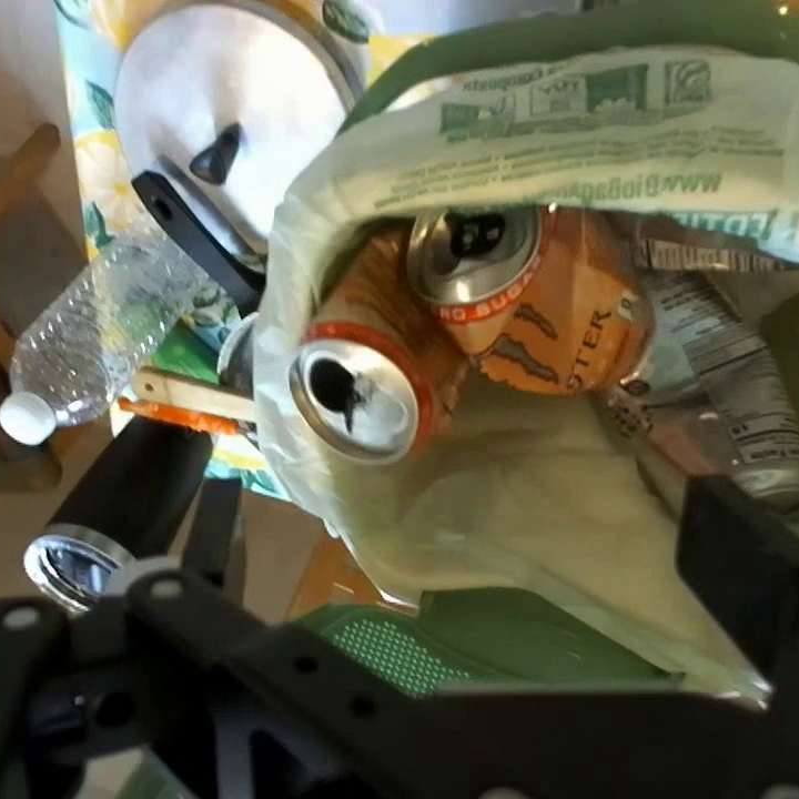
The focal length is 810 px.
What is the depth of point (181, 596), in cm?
11.3
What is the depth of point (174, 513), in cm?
61.4
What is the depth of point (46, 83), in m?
1.390
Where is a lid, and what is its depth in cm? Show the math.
Pixel: (26, 414)
Opposite edges: (6, 398), (46, 438)
Span in pixels = √((46 − 6)² + (438 − 398)²) = 57 px
True span ≈ 3.0 cm
Distance = focal length × true span ÷ span in pixels = 810 × 3.0 ÷ 57 = 42.6 cm
